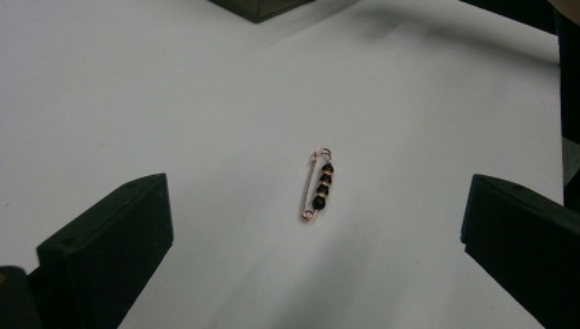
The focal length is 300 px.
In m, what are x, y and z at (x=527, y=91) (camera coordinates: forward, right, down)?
(0.313, 0.251, -0.077)

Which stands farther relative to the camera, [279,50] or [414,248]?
[279,50]

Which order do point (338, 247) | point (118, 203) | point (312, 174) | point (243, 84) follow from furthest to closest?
1. point (243, 84)
2. point (312, 174)
3. point (338, 247)
4. point (118, 203)

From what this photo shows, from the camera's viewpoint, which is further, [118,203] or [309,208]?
[309,208]

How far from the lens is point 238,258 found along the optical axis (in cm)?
14.5

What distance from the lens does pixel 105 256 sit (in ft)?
0.202

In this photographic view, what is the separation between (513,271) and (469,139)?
197 millimetres

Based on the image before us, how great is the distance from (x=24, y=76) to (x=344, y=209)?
0.750ft

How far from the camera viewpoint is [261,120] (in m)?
0.212

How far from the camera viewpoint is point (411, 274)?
6.12 inches

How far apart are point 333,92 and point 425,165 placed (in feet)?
0.306

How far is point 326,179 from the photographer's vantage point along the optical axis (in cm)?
18.0

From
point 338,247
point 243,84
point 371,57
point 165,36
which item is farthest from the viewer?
point 371,57

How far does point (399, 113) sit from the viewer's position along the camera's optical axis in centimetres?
24.7

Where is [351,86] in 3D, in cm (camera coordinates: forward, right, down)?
(26.1, 5.4, -6.9)

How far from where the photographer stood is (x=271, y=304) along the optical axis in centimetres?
13.4

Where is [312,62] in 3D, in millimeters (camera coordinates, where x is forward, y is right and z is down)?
(274, 21, -94)

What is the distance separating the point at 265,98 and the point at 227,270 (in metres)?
0.134

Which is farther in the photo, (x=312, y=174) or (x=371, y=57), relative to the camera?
(x=371, y=57)

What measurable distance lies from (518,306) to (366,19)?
0.325m

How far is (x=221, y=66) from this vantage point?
0.246m

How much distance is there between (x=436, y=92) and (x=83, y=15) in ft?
1.067

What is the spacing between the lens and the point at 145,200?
0.075 m
